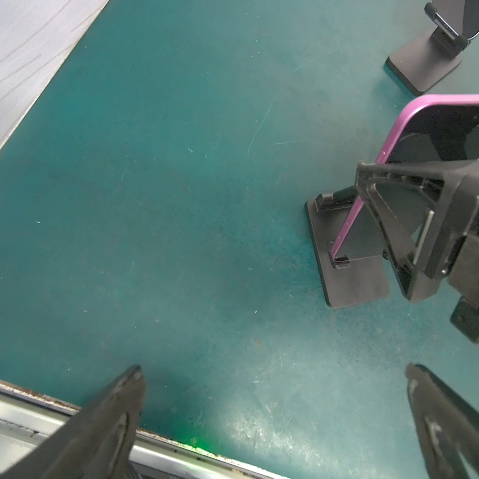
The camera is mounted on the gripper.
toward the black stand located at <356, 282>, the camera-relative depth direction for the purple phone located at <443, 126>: farther
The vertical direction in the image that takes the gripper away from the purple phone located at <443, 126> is down.
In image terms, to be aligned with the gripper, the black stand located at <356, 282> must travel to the left.
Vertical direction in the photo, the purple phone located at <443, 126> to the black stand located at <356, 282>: down.
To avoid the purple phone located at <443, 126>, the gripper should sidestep left.
